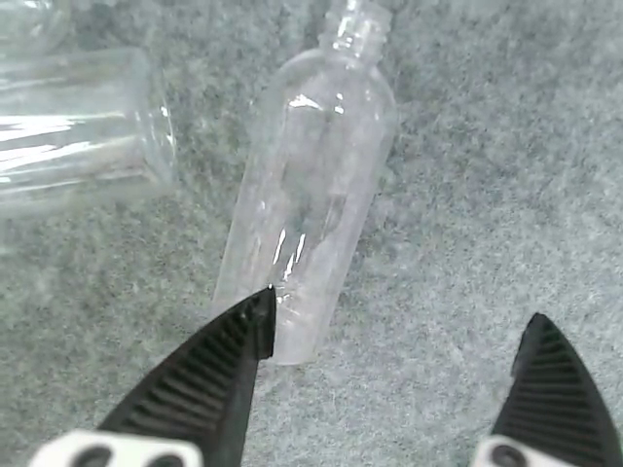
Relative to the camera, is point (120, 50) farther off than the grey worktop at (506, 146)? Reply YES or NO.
NO

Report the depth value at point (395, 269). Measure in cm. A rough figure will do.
Depth: 18 centimeters.

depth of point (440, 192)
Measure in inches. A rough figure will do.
About 7 inches.

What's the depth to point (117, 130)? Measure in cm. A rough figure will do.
Looks like 15 centimeters.

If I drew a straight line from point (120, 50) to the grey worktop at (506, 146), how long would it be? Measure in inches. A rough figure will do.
Roughly 6 inches in a straight line.

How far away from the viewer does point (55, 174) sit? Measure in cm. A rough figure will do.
Point (55, 174) sits about 15 centimeters away.

